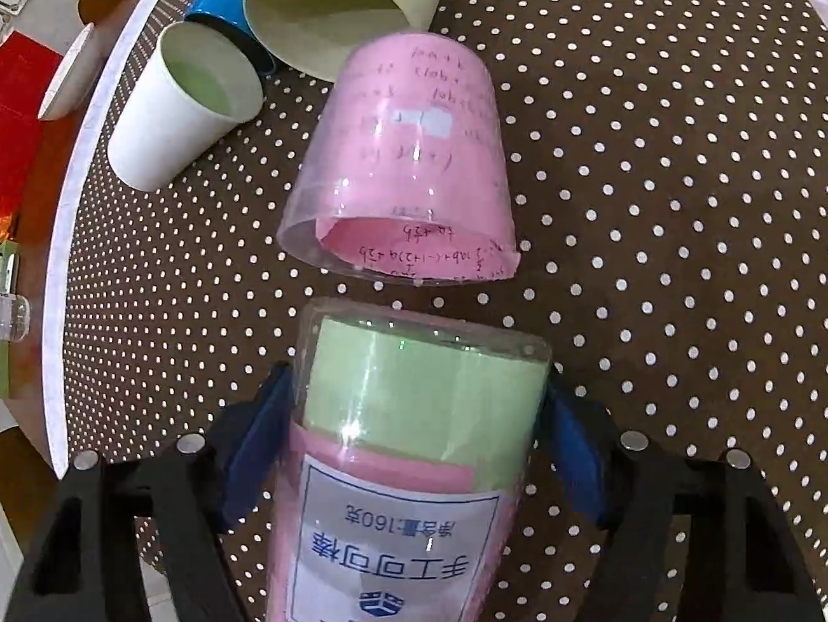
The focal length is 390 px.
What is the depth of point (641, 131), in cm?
12.6
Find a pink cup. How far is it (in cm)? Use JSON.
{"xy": [401, 190], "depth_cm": 8.9}
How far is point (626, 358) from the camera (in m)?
0.114
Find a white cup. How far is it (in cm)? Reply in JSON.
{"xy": [196, 90], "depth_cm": 16.3}
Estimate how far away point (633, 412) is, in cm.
10.9
